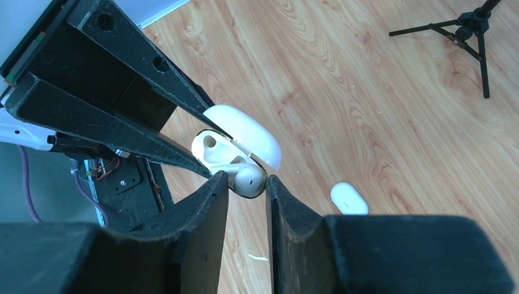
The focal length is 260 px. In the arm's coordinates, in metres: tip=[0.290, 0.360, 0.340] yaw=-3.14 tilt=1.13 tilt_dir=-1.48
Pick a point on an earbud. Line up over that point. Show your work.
Earbud: at (249, 176)
Where the gripper would land: (246, 177)
Offset right in the picture ≈ 0.002 m
Offset up in the picture ≈ 0.000 m
Picture right, in the arm's axes = (cos(yaw), sin(yaw)) = (cos(-3.14), sin(-3.14)) = (-1.000, -0.002)
Picture up, in the arm's axes = (-sin(yaw), cos(yaw)) = (0.002, -1.000)
Move = offset right · picture right + offset up · picture up = 0.002 · (-1.000, -0.002) + 0.000 · (0.002, -1.000) = (-0.002, 0.000) m
New position = tip + move = (0.290, 0.360) + (-0.002, 0.000) = (0.288, 0.360) m
Distance to move = √((-0.002)² + 0.000²) = 0.002 m
Already lined up (within 0.02 m)? 0.002 < 0.02, so yes
